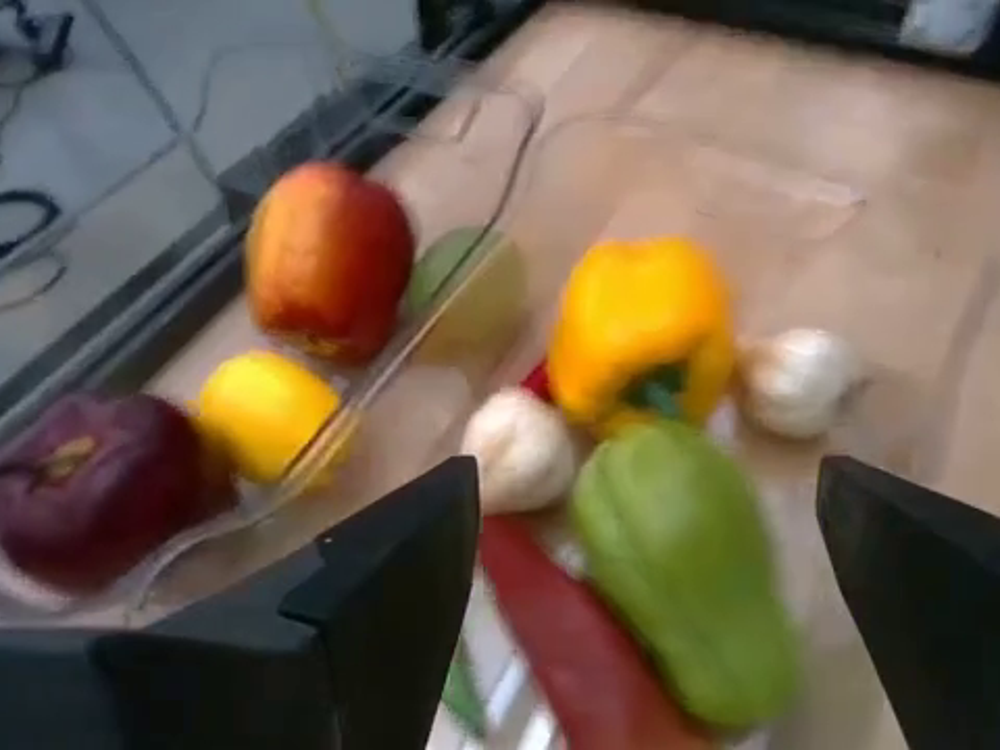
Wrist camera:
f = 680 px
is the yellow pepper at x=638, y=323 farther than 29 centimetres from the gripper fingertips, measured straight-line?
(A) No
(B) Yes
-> (A)
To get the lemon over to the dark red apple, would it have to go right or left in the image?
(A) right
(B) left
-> (B)
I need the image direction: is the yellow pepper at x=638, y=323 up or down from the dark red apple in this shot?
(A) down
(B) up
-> (B)
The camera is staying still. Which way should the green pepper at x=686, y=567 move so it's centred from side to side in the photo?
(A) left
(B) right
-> (A)
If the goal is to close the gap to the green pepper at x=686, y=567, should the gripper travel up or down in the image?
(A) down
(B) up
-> (A)
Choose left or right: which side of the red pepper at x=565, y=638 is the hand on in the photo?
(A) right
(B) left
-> (A)
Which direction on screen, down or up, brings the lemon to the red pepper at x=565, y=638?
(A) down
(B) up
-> (A)
